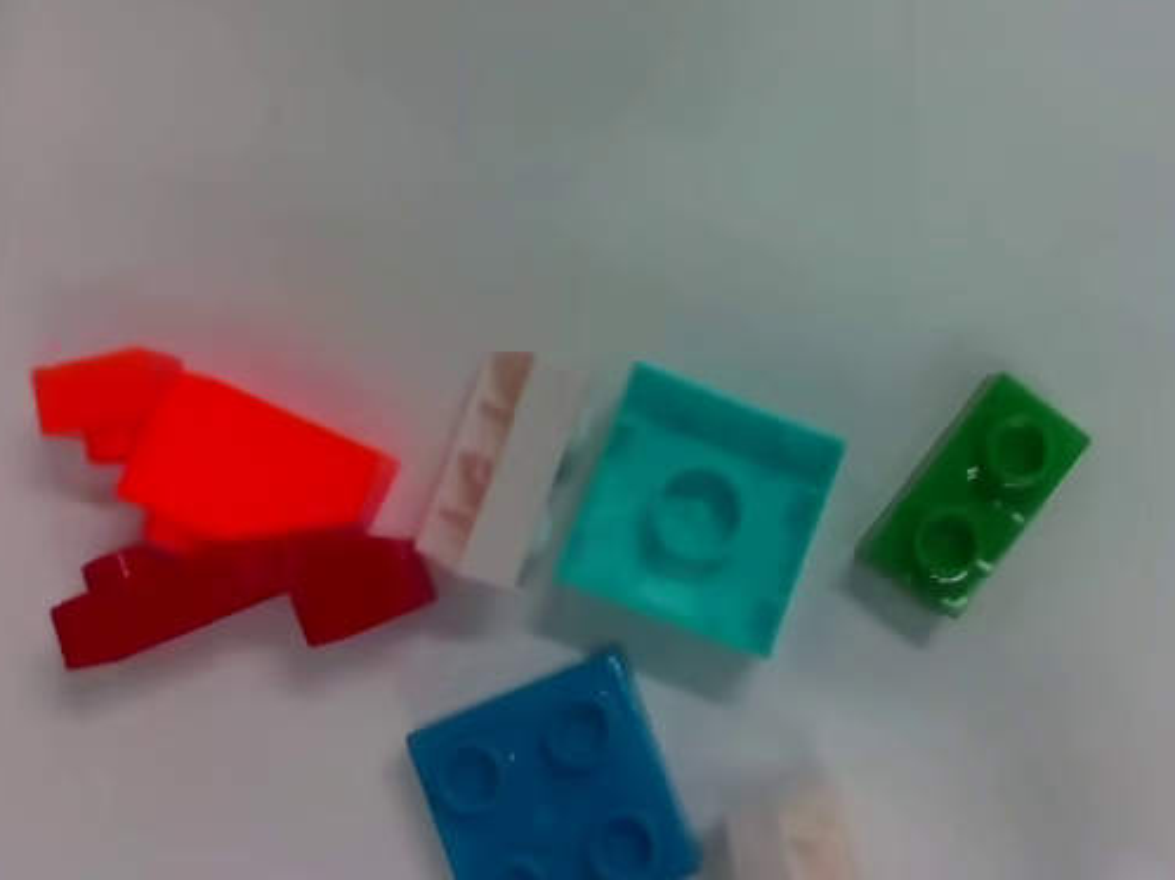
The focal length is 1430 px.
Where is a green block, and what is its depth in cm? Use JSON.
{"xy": [975, 491], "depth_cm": 19.8}
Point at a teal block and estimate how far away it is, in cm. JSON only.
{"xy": [697, 506], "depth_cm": 19.9}
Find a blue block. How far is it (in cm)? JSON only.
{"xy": [553, 789], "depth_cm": 19.4}
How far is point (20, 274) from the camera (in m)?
0.21
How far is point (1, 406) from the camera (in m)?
0.21
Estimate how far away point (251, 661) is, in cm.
20.8
